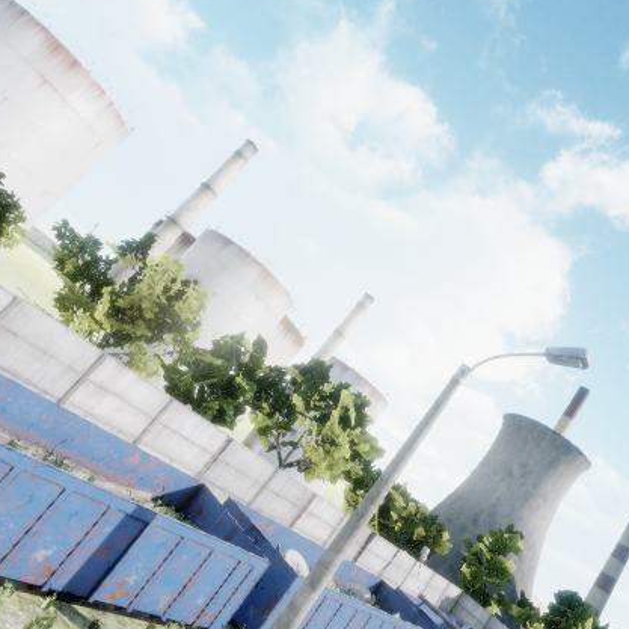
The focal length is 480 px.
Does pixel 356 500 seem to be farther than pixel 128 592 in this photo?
Yes

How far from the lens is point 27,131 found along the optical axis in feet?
129

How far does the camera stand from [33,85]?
38.7 meters

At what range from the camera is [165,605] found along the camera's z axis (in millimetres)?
11238

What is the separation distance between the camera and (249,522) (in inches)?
618

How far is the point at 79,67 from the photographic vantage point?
3996 cm

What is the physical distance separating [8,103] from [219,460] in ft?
108

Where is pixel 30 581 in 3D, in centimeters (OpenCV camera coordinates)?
(-522, 503, 941)

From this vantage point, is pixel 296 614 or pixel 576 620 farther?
pixel 576 620

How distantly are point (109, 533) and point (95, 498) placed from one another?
95 cm

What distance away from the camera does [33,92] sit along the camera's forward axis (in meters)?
38.8

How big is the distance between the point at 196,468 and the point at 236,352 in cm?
718

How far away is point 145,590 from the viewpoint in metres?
10.8

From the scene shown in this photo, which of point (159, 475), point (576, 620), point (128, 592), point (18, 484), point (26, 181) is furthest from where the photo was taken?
point (26, 181)

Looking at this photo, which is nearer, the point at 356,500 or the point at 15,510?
the point at 15,510

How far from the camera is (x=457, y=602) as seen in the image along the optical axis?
34993 millimetres

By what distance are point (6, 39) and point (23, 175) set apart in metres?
9.10

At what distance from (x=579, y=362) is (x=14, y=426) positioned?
13.4 metres

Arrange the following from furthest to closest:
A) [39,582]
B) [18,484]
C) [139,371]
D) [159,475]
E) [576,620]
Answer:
[576,620]
[139,371]
[159,475]
[39,582]
[18,484]

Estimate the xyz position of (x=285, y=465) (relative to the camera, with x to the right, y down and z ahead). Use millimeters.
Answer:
(-1512, 8829, 27827)

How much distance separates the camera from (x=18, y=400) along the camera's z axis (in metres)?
12.6

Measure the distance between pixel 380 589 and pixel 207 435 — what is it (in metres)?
12.6

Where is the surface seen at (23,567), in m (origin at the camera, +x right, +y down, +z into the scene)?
(-5.27, 4.70, 9.28)
